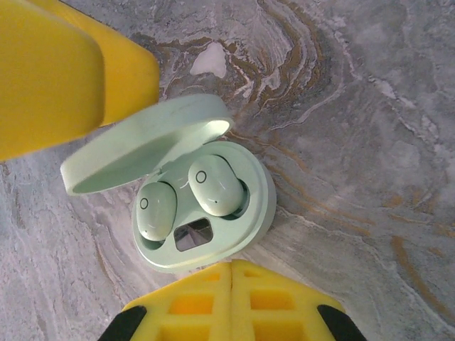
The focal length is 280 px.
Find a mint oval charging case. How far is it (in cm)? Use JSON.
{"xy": [131, 148], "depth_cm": 7.2}
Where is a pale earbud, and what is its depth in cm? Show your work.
Pixel: (157, 198)
Endpoints: (152, 240), (158, 182)
Apparent size = √((158 − 152)² + (240 − 182)²) = 58 px
Physical size ≈ 2.1 cm
Depth = focal length × physical size ÷ apparent size = 280 × 2.1 ÷ 58 = 10.1 cm
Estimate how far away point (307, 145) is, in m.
0.100
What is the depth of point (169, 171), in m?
0.103
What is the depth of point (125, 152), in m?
0.072
